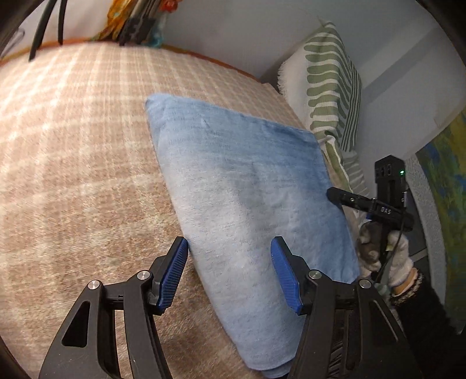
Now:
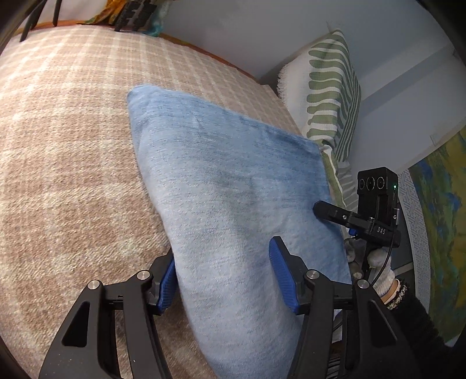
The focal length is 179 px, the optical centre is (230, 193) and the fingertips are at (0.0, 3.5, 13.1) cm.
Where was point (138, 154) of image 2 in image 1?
[157, 151]
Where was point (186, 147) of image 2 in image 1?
[197, 143]
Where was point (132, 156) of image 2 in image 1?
[153, 153]
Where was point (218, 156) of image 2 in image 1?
[223, 148]
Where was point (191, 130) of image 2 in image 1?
[200, 130]
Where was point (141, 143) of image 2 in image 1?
[160, 142]
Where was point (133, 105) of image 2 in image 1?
[151, 111]
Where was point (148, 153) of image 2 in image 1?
[168, 149]
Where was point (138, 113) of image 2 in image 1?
[156, 117]
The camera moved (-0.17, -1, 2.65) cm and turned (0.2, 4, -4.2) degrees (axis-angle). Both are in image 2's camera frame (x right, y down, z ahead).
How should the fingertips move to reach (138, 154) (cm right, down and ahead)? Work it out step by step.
Same point in image 1: (157, 151)
Lens distortion: too large to triangulate
Estimated depth: about 11.9 cm
Right of the camera: about -6.9 cm
Down from the camera: about -2.9 cm
Offset = (right, down, depth) - fingertips = (-6.9, -2.9, 11.9) - (0.0, 3.5, 13.1) = (-6.9, -6.4, -1.2) cm
Would closing now pinch that exact spot? no
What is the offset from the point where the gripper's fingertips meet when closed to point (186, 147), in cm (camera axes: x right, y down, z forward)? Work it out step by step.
Same point in image 1: (197, 143)
Lens distortion: small
With the camera's turn undone = (197, 143) rotated by (-0.2, -4, 4.2) degrees = (188, 140)
Parallax in y = 140 - 147 = -7 px, too small to triangulate
Estimated depth: about 12.1 cm
Right of the camera: about -3.1 cm
Down from the camera: about -3.2 cm
Offset = (right, down, depth) - fingertips = (-3.1, -3.2, 12.1) - (0.0, 3.5, 13.1) = (-3.1, -6.7, -1.0) cm
Would closing now pinch that exact spot? no
